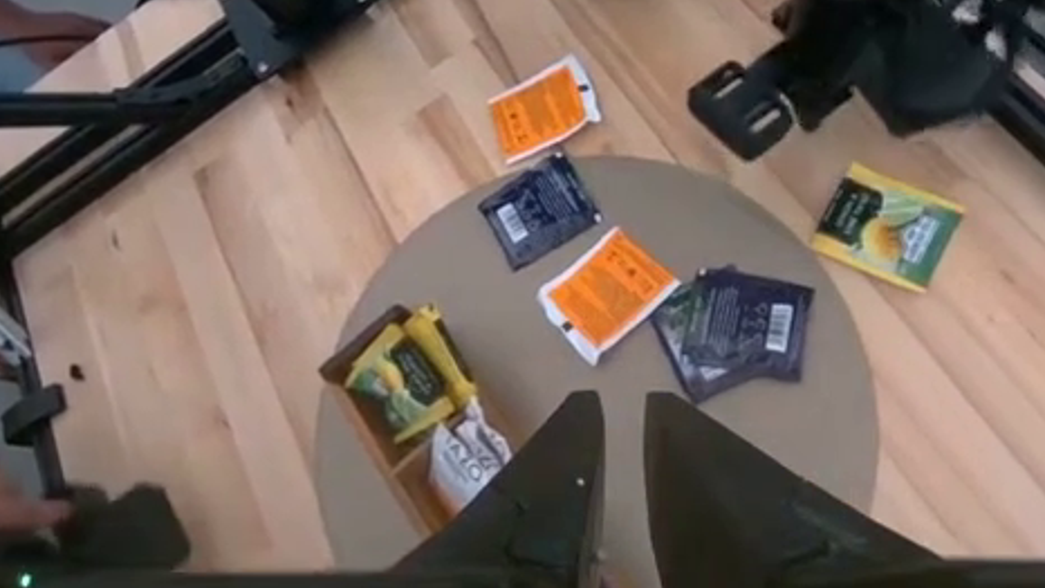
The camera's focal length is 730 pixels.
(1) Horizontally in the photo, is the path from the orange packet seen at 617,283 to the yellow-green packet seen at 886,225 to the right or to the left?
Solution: right
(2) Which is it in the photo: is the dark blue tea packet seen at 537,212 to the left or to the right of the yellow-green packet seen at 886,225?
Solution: left
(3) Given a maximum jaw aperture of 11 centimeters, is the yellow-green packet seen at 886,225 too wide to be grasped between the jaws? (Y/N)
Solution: N.
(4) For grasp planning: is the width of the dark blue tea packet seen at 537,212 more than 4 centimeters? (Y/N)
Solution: Y.
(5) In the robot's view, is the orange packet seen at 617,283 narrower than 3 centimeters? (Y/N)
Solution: N.
